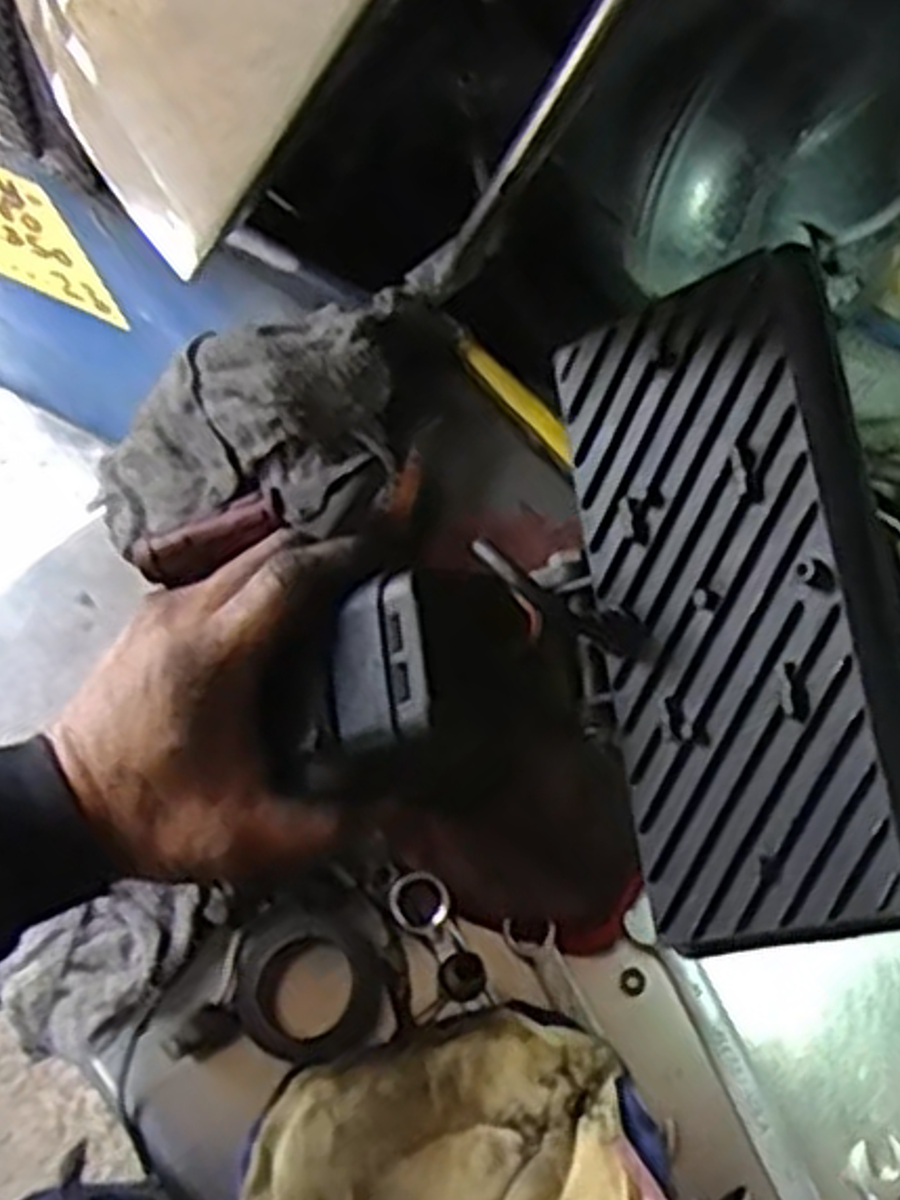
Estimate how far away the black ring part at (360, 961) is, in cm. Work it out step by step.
Edges: (304, 909), (304, 1066)
Actual size ≈ 6.3 cm
Size in pixels = 1066 - 909 = 157 px
Focal length ≈ 1280 px
Distance = focal length × actual size / size in pixels = 1280 × 6.3 / 157 = 51.4 cm
